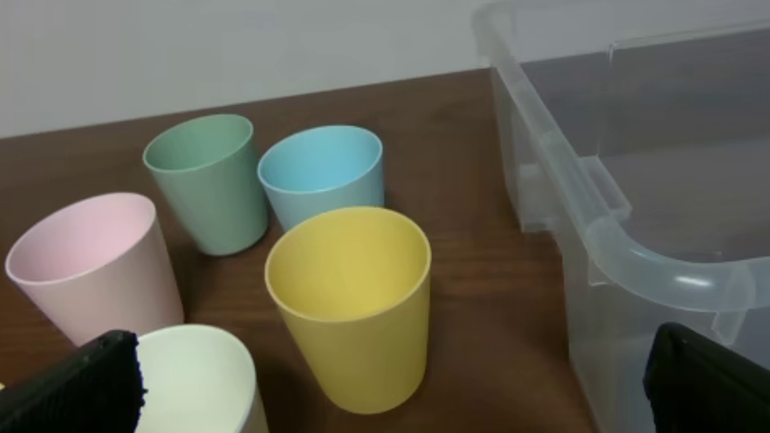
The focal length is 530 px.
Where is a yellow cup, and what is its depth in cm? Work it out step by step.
Position in the image: (349, 263)
Opposite edges: (348, 208), (348, 409)
Size in the image = 409 - 208 = 201 px
Real size ≈ 10.0 cm
Depth = focal length * real size / size in the image = 530 * 10.0 / 201 = 26.4 cm
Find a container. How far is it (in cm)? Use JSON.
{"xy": [697, 93], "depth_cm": 39.7}
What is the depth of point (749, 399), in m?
0.07
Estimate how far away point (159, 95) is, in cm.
60.5
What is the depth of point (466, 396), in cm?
26.7
